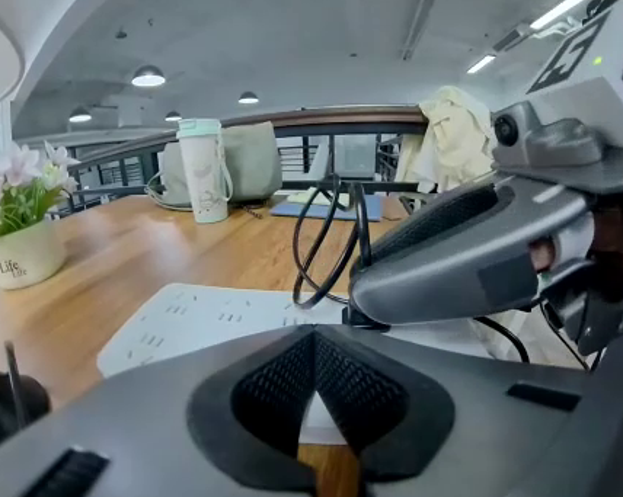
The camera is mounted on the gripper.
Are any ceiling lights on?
Yes, several are lit.

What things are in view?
A wooden table holds a potted plant with flowers, a tumbler, a greenish-grey bag, a white sheet and a blue flat item, with grippers, black cables, a cream cloth and ceiling lights also in view.

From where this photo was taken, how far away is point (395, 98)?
Roughly 15.3 feet

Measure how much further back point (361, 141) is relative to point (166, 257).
Roughly 16.0 feet

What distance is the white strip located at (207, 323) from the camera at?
Roughly 0.5 feet

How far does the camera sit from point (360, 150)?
Roughly 17.2 feet

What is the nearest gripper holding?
It doesn't appear to be holding anything.

